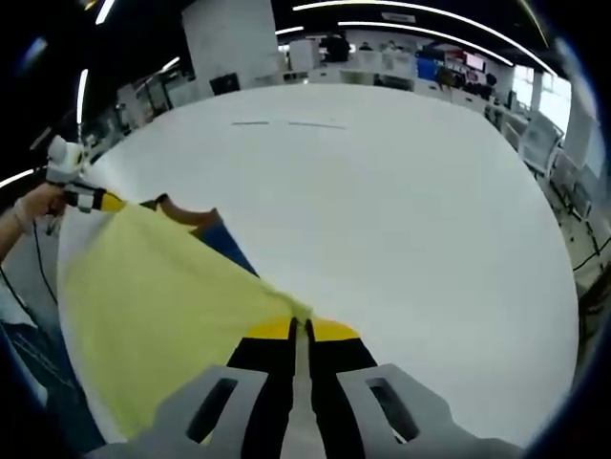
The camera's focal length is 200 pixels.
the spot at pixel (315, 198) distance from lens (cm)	20
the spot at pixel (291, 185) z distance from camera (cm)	22
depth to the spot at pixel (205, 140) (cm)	39
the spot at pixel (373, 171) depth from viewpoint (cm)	22
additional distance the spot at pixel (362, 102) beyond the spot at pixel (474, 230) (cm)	31
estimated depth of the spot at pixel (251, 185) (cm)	23
